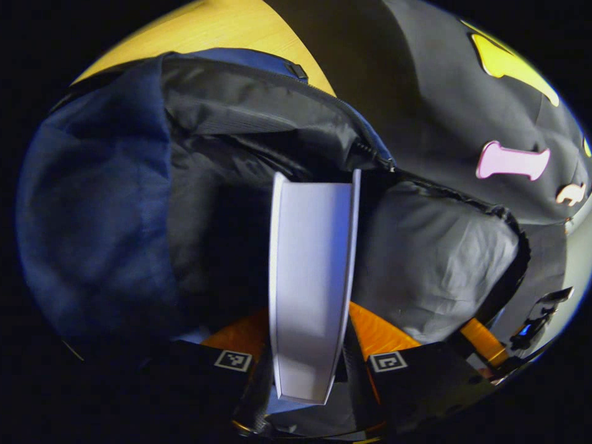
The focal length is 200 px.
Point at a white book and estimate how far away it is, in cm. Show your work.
Position in the image: (316, 207)
Opposite edges: (269, 283), (351, 288)
Apparent size = √((351 - 269)² + (288 - 283)²) = 82 px
Actual size ≈ 3.7 cm
Distance from the camera = focal length · actual size / apparent size = 200 · 3.7 / 82 = 9.0 cm
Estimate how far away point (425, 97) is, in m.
0.267
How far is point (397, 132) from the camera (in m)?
0.425
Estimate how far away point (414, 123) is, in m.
0.368
